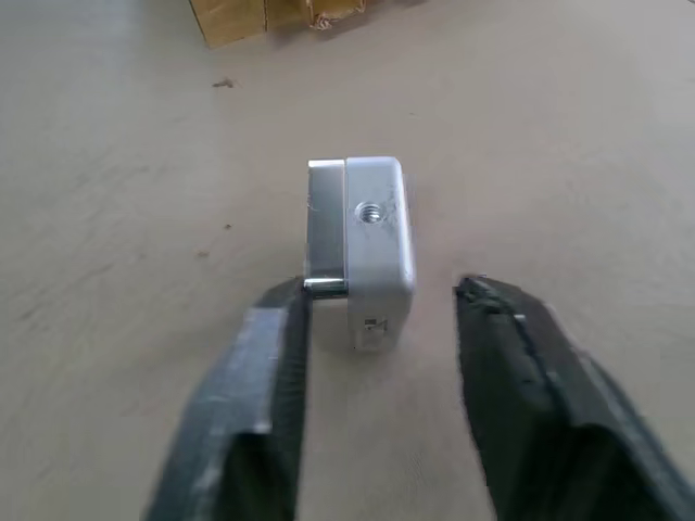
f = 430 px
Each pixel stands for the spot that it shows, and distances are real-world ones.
As the crow flies, pixel (217, 154) to pixel (58, 431) is 10.2 cm.
The estimated depth of pixel (677, 236) from the camera is 13.6 cm.
Looking through the camera, pixel (105, 393) is about 11.5 cm away.
The camera's distance to pixel (217, 154) is greater than its distance to pixel (251, 253) by 2.3 cm.
The z-distance from the camera to pixel (175, 144) is 16.4 cm.
